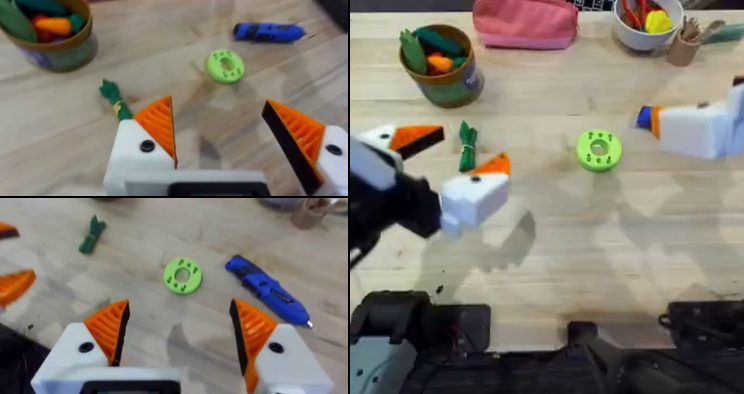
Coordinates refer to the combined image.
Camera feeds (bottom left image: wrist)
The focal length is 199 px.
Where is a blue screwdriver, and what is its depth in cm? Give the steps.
Location: (266, 290)
Edges: (231, 258), (312, 328)
Size in pixels = sqrt((312 - 231)^2 + (328 - 258)^2) = 107 px
Actual size ≈ 22.5 cm
Distance = focal length * actual size / size in pixels = 199 * 22.5 / 107 = 41.8 cm
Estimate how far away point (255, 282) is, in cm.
41.7
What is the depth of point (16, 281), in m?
0.279
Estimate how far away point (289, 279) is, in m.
0.454
